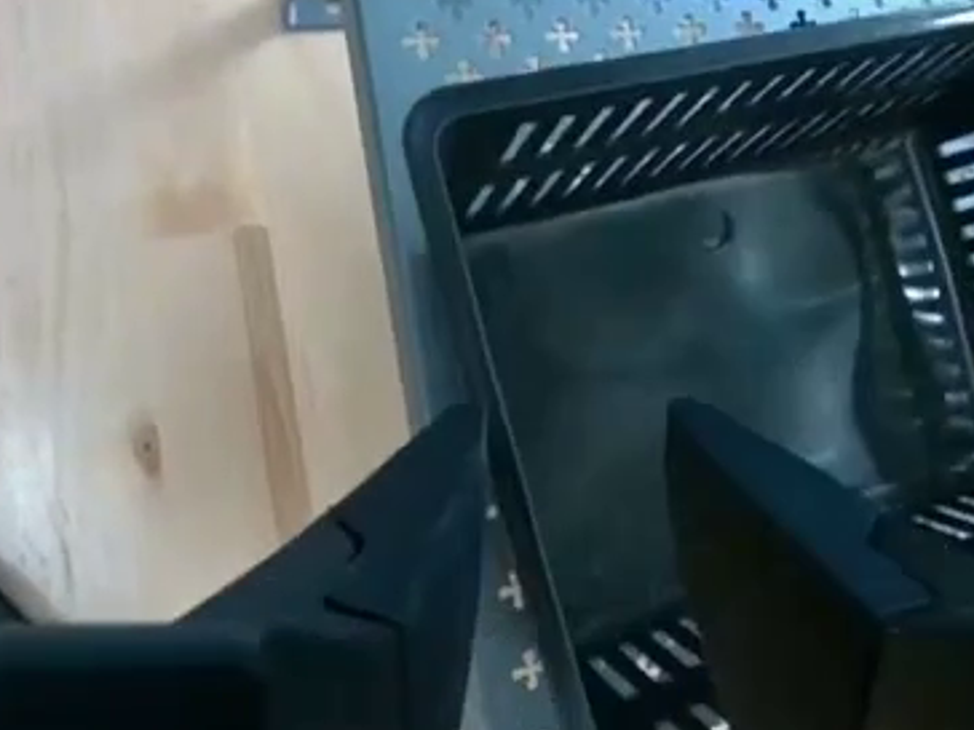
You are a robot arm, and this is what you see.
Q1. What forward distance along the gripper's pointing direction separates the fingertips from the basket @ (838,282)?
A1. 4.1 inches

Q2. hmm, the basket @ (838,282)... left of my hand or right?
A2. Right

